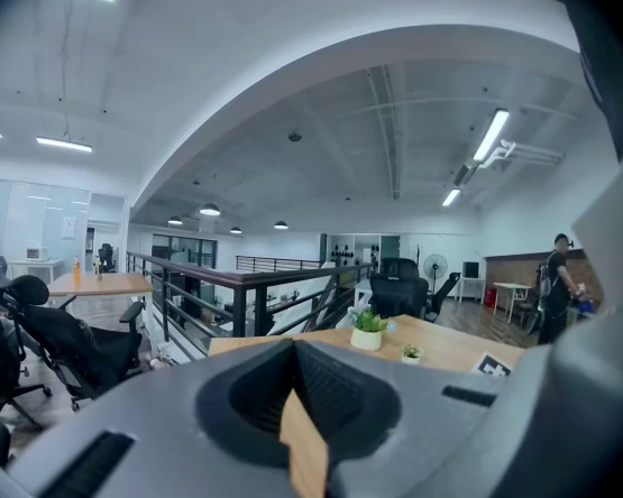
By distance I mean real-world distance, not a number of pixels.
Euclidean pixel column 227, row 265–pixel column 203, row 221: 1.84 meters
nearer to lens (pixel column 227, row 265 / pixel column 379, row 155): pixel column 379, row 155
pixel column 414, row 199 depth from viewpoint: 5.00 meters
point-to-point distance pixel column 198, row 165–pixel column 373, row 144: 4.13 meters
pixel column 198, row 165 camera distance: 3.50 meters
